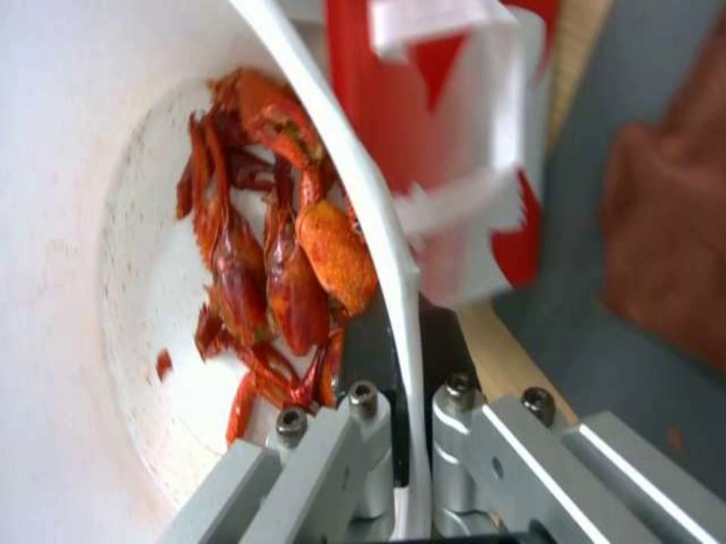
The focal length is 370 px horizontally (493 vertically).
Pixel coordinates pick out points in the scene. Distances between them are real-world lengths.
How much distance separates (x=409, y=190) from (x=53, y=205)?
260mm

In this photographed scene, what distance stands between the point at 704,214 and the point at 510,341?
22.9 cm

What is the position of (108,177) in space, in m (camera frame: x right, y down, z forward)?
(-0.135, -0.038, 0.195)

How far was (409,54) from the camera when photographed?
295 millimetres

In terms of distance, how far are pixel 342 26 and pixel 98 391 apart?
23.9 cm

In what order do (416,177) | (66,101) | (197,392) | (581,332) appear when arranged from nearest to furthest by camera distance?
1. (66,101)
2. (197,392)
3. (416,177)
4. (581,332)

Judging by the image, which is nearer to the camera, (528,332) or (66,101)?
(66,101)

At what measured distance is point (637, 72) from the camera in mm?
370

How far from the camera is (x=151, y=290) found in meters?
0.212

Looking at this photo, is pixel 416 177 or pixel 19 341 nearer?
pixel 19 341

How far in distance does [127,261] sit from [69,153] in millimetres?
49

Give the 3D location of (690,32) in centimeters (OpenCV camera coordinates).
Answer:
(29.6, -16.2, 33.3)

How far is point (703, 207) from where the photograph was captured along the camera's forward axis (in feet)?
1.025

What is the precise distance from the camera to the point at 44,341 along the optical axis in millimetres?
189

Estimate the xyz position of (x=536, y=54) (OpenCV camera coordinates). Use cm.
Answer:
(18.4, -17.4, 39.1)

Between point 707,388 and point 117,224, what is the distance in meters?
0.493

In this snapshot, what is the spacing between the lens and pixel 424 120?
328 millimetres

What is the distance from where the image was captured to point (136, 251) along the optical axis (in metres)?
0.208

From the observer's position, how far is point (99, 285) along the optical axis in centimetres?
20.5

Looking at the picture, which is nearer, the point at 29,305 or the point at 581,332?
the point at 29,305

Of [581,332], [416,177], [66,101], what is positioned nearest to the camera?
[66,101]

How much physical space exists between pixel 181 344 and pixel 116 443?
5.2cm

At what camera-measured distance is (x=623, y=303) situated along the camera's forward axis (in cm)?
38.4
